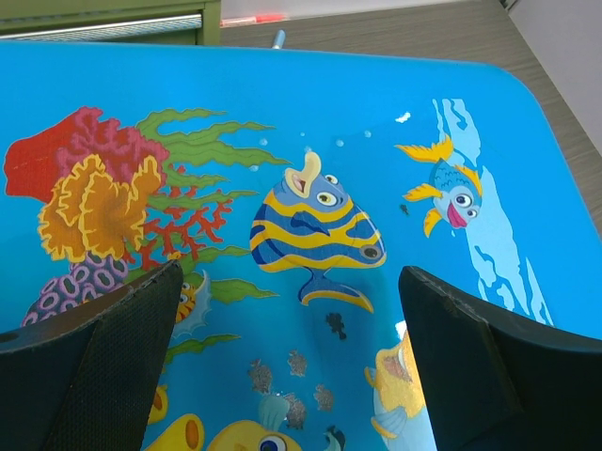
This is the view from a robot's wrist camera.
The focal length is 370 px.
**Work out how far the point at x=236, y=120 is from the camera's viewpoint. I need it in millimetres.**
Around 174 millimetres

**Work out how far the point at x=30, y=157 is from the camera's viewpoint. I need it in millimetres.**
Around 144 millimetres

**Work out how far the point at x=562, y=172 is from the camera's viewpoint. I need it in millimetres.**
Around 211 millimetres

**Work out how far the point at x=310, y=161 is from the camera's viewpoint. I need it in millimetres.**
Around 174 millimetres

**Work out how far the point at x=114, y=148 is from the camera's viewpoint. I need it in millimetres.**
Around 153 millimetres

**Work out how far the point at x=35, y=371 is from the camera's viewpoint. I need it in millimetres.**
Around 65 millimetres

